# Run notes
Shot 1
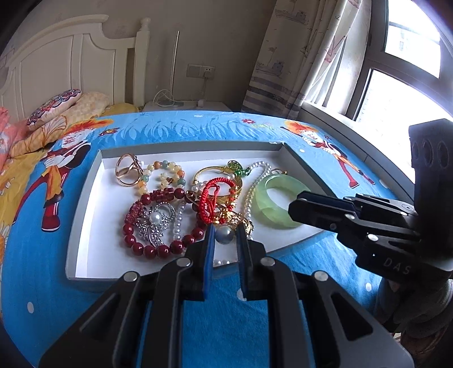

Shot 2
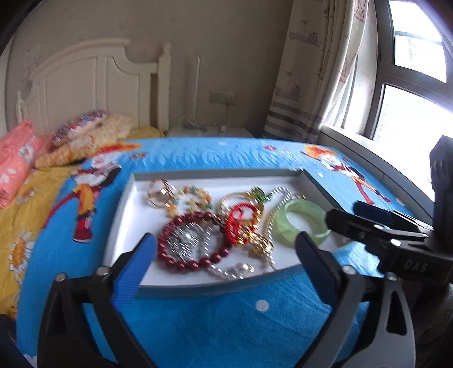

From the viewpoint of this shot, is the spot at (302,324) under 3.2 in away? no
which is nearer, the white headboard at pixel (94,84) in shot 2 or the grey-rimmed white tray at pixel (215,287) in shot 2 Of the white headboard at pixel (94,84) in shot 2 and the grey-rimmed white tray at pixel (215,287) in shot 2, the one in front from the camera's view is the grey-rimmed white tray.
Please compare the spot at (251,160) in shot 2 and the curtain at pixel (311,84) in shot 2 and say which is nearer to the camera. In the depth comparison of the spot at (251,160) in shot 2 and the curtain at pixel (311,84) in shot 2, the closer one is the spot at (251,160) in shot 2.
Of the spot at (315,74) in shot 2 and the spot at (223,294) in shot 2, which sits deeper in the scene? Of the spot at (315,74) in shot 2 and the spot at (223,294) in shot 2, the camera is farther from the spot at (315,74) in shot 2.
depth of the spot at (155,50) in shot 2 The spot at (155,50) in shot 2 has a depth from the camera of 30.1 in.
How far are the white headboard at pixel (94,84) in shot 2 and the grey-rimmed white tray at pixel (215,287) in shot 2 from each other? The vector from the white headboard at pixel (94,84) in shot 2 to the grey-rimmed white tray at pixel (215,287) in shot 2 has a length of 50.9 in.
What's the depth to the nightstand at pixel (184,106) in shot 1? The nightstand at pixel (184,106) in shot 1 has a depth from the camera of 35.5 in.
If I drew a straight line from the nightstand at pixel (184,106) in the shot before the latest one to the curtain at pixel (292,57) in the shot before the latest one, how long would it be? From the nightstand at pixel (184,106) in the shot before the latest one to the curtain at pixel (292,57) in the shot before the latest one it is 25.6 in.
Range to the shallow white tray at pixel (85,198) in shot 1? The z-distance from the camera to the shallow white tray at pixel (85,198) in shot 1 is 5.2 in.
